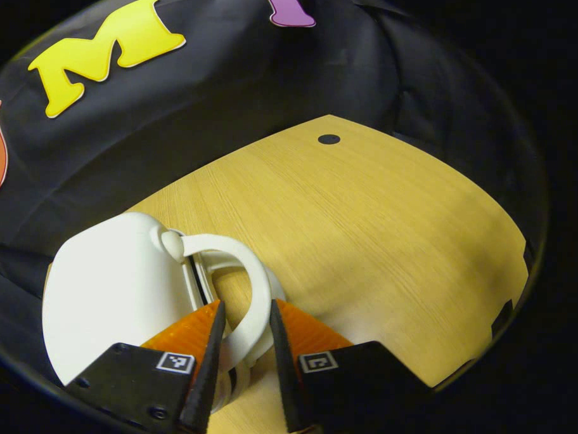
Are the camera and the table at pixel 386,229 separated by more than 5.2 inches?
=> yep
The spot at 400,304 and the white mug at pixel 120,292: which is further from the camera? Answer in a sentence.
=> Between the white mug at pixel 120,292 and the spot at 400,304, the one that lies farther from the camera is the spot at 400,304.
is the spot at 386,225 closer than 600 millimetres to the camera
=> yep
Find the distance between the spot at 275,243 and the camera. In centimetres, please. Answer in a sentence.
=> The spot at 275,243 sits 28.1 centimetres from the camera.
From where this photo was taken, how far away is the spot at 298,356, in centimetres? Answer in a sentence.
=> In this image, the depth of the spot at 298,356 is roughly 6.9 centimetres.
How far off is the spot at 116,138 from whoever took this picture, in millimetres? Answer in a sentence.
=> The distance between the lens and the spot at 116,138 is 299 millimetres.
